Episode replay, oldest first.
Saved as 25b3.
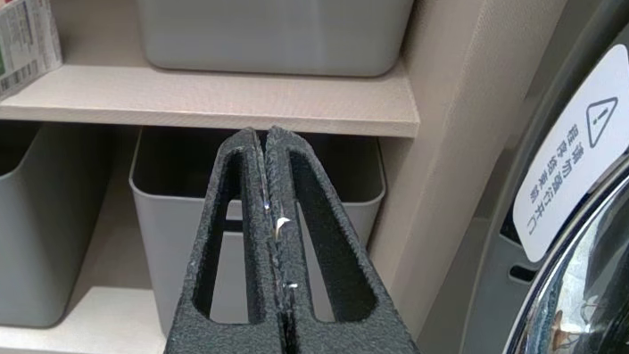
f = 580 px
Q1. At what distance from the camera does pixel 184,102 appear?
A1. 0.489 m.

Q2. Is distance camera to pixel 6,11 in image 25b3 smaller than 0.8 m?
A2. Yes.

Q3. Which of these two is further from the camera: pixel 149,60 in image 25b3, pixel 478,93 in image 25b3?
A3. Pixel 149,60 in image 25b3.

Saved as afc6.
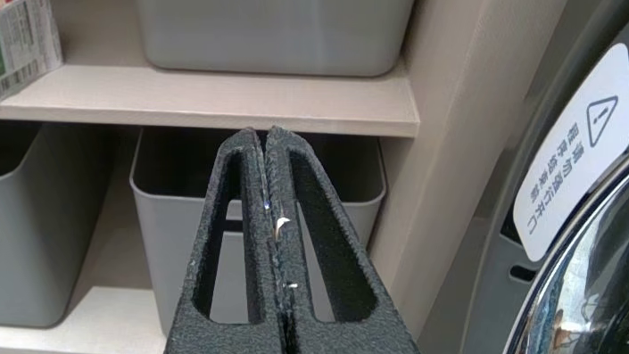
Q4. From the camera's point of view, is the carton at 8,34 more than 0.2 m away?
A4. Yes.

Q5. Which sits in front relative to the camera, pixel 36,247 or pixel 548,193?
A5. Pixel 548,193.

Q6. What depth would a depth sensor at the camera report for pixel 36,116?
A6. 0.472 m.

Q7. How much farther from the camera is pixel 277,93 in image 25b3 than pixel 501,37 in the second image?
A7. 0.119 m.

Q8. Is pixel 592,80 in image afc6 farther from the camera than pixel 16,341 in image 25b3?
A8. No.

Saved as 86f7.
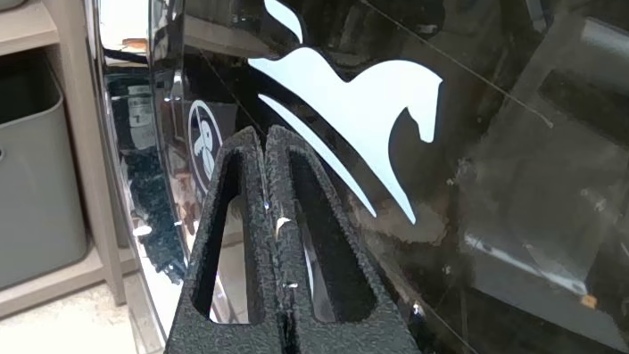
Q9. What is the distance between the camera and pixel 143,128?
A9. 0.361 m.

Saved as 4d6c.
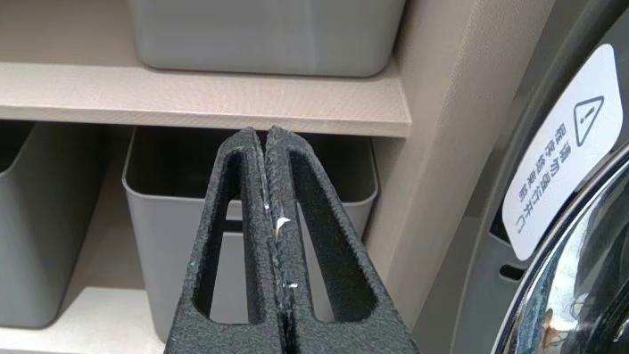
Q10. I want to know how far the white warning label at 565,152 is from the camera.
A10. 0.257 m.

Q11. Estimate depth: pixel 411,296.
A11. 0.575 m.

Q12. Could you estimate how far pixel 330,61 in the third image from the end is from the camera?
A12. 0.511 m.

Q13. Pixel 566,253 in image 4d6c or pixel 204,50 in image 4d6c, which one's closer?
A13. Pixel 566,253 in image 4d6c.

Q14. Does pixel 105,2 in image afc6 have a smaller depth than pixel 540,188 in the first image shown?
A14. No.

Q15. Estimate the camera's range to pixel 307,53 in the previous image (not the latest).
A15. 0.209 m.

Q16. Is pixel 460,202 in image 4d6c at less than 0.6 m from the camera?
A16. Yes.

